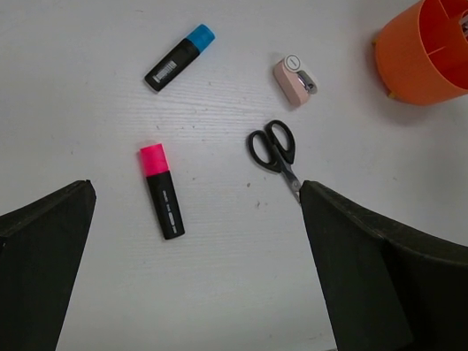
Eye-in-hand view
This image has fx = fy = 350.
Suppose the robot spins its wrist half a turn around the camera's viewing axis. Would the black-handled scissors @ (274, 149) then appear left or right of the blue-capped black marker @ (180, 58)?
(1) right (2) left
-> 2
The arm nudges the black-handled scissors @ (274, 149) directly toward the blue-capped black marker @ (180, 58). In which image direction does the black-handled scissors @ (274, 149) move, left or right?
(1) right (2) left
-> 2
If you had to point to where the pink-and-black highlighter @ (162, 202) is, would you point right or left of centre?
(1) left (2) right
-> 1
